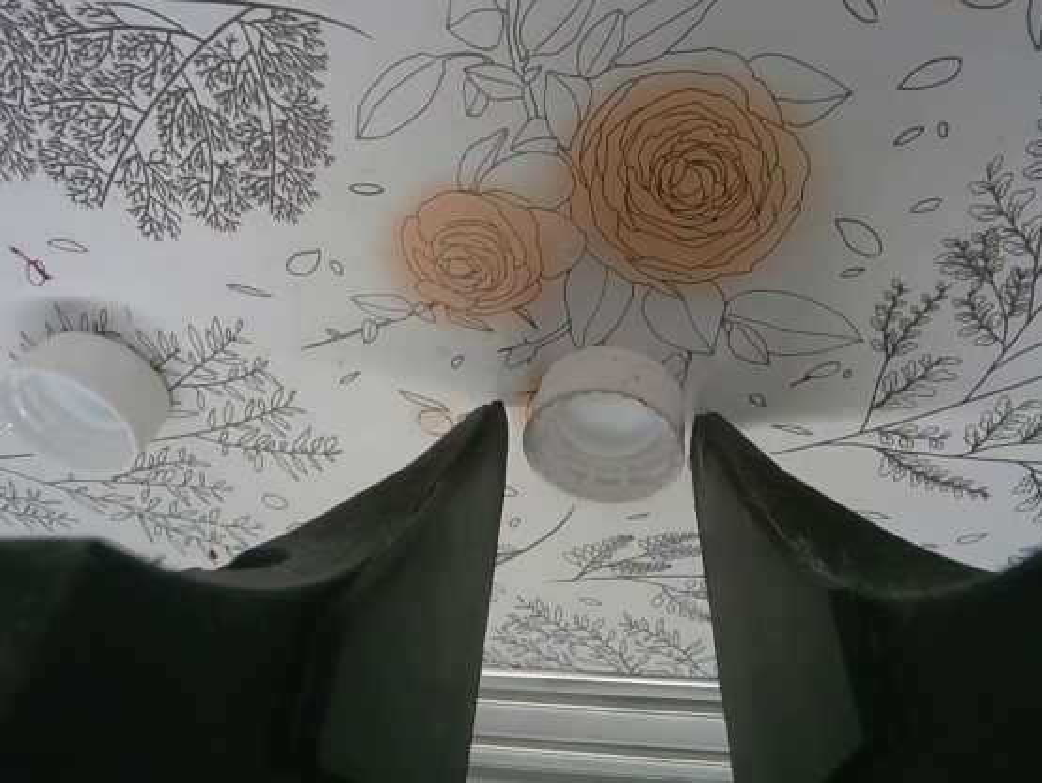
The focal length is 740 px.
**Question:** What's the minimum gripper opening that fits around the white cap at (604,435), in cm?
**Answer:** 3.0

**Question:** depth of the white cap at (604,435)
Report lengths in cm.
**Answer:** 14.6

